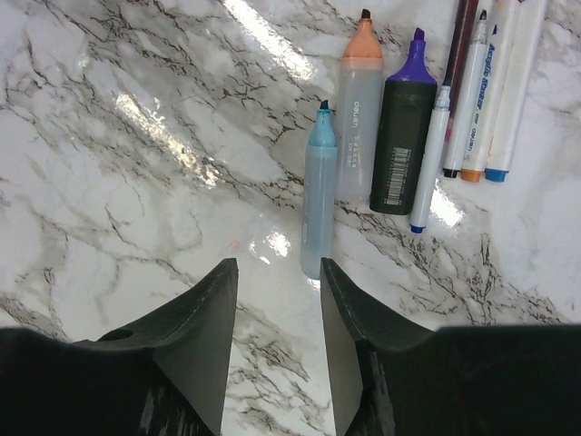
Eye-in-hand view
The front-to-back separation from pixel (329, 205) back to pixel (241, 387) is 5.9 cm.
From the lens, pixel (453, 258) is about 22.2 cm away.
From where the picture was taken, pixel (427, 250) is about 22.2 cm away.
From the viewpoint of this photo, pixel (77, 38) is 21.6 cm away.
